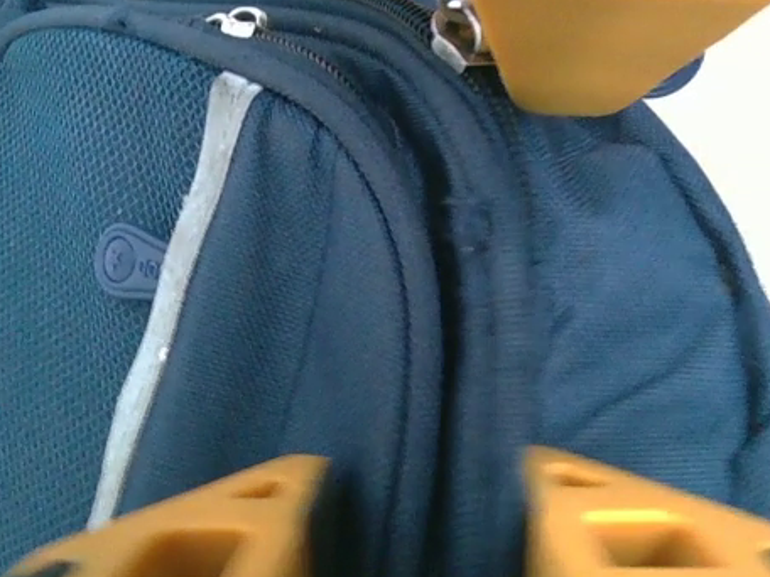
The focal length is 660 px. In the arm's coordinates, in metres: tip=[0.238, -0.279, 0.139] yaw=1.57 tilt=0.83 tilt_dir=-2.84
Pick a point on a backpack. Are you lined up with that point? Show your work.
Backpack: at (296, 258)
Spot straight below the gripper: (421, 486)
Error right in the image: about -0.019 m
Error up in the image: about 0.035 m
Image right, in the arm's axes = (cos(yaw), sin(yaw)) = (cos(1.57), sin(1.57)) = (0.001, 1.000)
Image up, in the arm's axes = (-sin(yaw), cos(yaw)) = (-1.000, 0.001)
Move = error right * image right + error up * image up = -0.019 * (0.001, 1.000) + 0.035 * (-1.000, 0.001) = (-0.035, -0.019) m
New position = tip + move = (0.238, -0.279) + (-0.035, -0.019) = (0.203, -0.298) m
Length of the move = sqrt((-0.035)^2 + (-0.019)^2) = 0.040 m
Lined up (within 0.02 m)? 0.040 >= 0.02, so no
